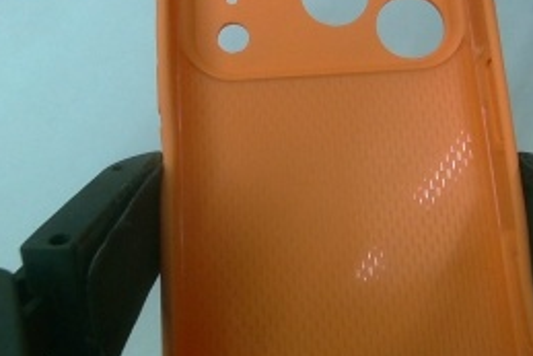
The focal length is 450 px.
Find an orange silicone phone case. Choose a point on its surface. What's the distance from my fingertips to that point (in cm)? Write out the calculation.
Where the fingertips would meet: at (333, 180), depth ≈ 11.4 cm
Orange silicone phone case: at (346, 285), depth ≈ 8.9 cm
Forward = object depth - fingertip depth = 8.9 - 11.4 = -2.5 cm
Right of the fingertips ≈ 0.1 cm
Down from the fingertips ≈ 1.9 cm
Distance = √(forward² + right² + down²) = √((-2.5)² + 0.1² + 1.9²) = 3.1 cm
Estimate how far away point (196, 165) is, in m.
0.092
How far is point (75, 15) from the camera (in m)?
0.288
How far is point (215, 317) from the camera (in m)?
0.087
